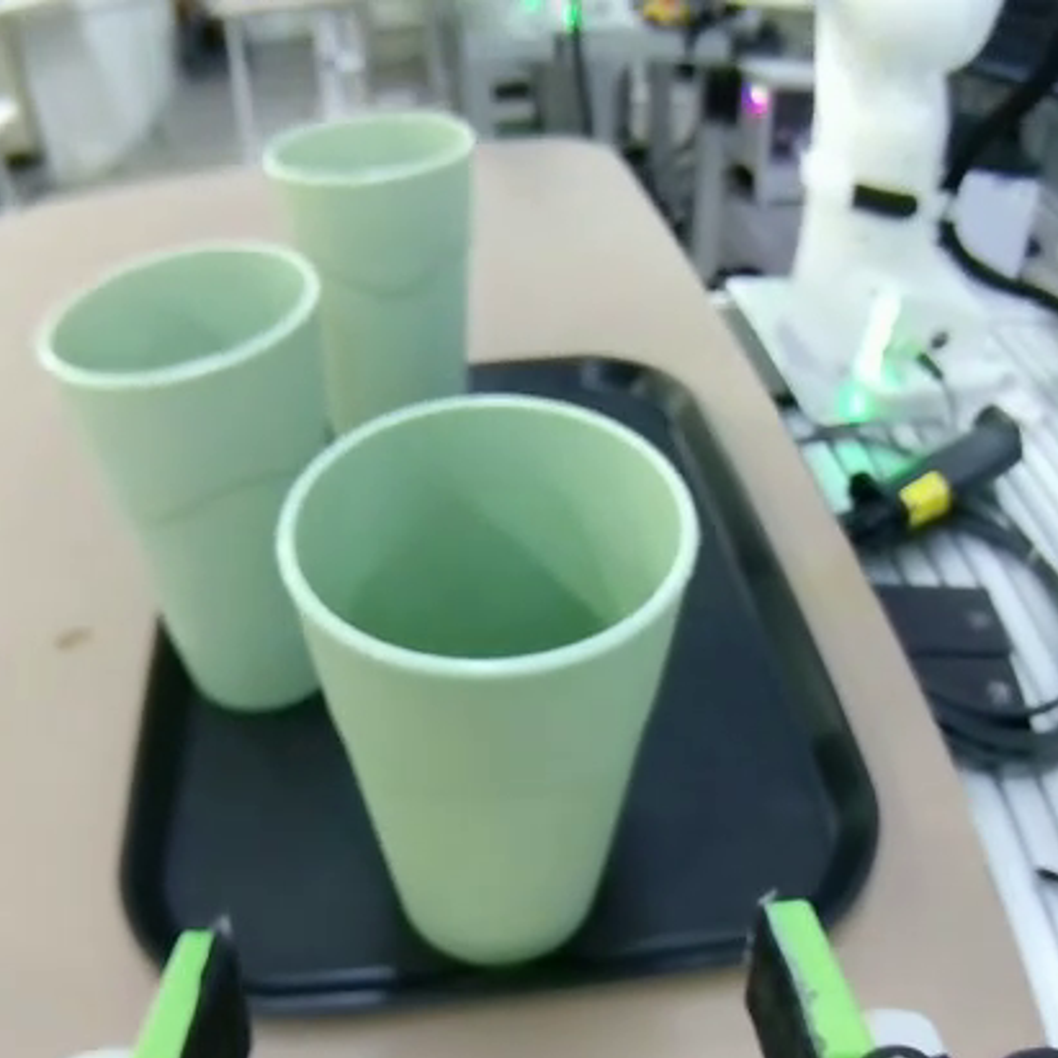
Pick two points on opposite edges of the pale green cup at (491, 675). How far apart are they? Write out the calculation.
Physical span ≈ 7.7 cm
Edges: (337, 730), (677, 609)
Span in pixels = √((677 − 337)² + (730 − 609)²) = 361 px
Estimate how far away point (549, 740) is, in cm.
18.3
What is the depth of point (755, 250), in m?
2.287
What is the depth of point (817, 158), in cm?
63.4
